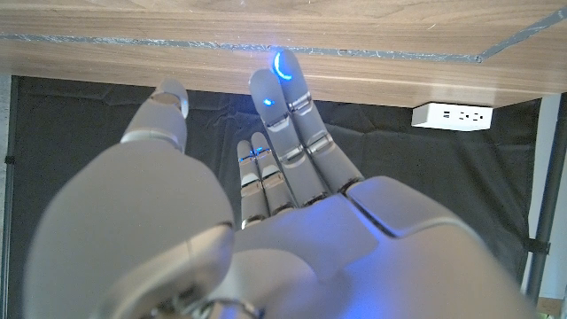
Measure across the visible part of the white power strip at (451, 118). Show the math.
Physical size ≈ 5.9 cm
Opposite edges: (450, 130), (453, 105)
Size in pixels = sqrt((453 - 450)^2 + (130 - 105)^2) = 25 px
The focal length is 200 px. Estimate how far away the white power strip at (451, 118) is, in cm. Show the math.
Distance from the camera = focal length * physical size / size in pixels = 200 * 5.9 / 25 = 47.2 cm
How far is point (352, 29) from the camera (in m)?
0.239
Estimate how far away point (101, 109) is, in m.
0.627
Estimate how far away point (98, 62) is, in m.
0.440
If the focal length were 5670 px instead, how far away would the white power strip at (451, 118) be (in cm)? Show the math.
Distance from the camera = focal length * physical size / size in pixels = 5670 * 5.9 / 25 = 1338.1 cm
